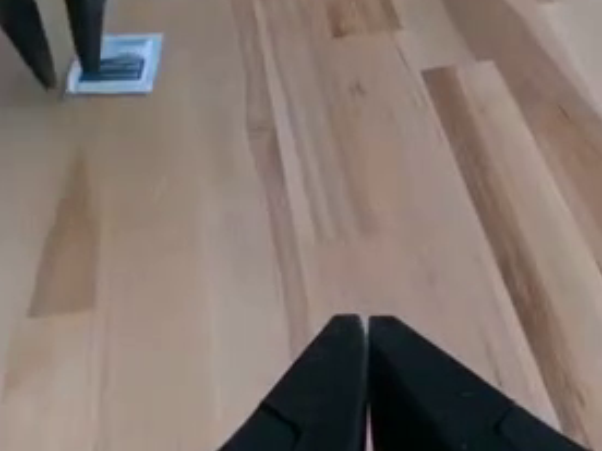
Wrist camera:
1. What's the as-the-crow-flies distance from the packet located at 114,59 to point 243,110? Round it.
Point 243,110 lies at a distance from the packet located at 114,59 of about 0.09 m.
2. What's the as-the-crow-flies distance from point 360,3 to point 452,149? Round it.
Point 452,149 lies at a distance from point 360,3 of about 0.14 m.
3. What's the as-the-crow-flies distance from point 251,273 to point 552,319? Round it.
Point 552,319 lies at a distance from point 251,273 of about 0.13 m.
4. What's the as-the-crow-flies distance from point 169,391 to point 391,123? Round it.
Point 391,123 lies at a distance from point 169,391 of about 0.18 m.
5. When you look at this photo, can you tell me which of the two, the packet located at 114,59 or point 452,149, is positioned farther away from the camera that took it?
Between the packet located at 114,59 and point 452,149, the object deeper in the scene is the packet located at 114,59.
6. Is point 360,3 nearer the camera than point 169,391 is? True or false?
false
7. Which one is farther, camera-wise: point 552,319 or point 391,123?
As for point 552,319 and point 391,123, the farther away is point 391,123.
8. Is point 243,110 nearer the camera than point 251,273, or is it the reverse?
In this photo, of point 243,110 and point 251,273, the one closer to the camera is point 251,273.
